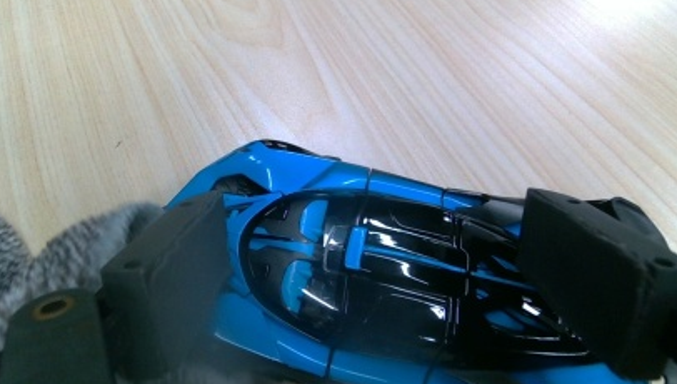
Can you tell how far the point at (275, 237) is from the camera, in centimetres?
10.4
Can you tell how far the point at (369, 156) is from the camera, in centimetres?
14.8
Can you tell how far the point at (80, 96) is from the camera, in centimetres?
15.4
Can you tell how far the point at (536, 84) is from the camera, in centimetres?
17.3
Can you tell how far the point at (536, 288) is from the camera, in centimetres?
8.2
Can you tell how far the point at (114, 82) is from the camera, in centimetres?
15.8
